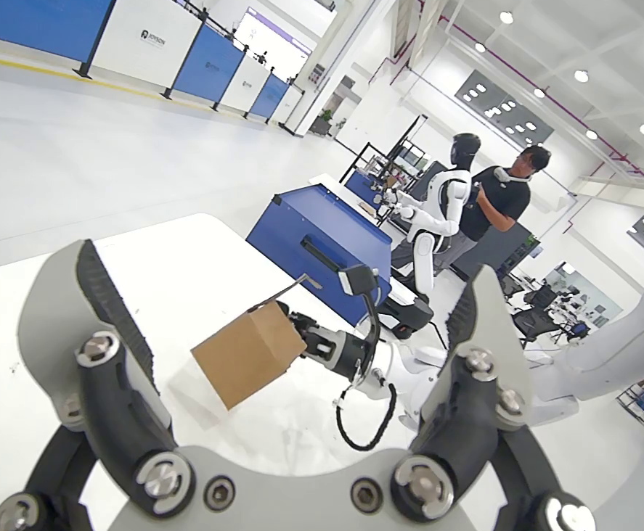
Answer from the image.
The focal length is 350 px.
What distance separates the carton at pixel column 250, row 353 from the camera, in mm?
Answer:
The camera is 414 mm from the carton at pixel column 250, row 353.
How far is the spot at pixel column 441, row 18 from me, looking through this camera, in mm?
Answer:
About 6396 mm.
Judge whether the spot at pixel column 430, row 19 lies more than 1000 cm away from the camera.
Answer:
No.
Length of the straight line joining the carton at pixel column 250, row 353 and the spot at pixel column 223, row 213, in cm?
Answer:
Approximately 241.5 cm.
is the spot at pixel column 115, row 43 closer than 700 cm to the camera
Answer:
Yes.
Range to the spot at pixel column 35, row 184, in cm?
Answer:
Estimated at 154.6 cm.
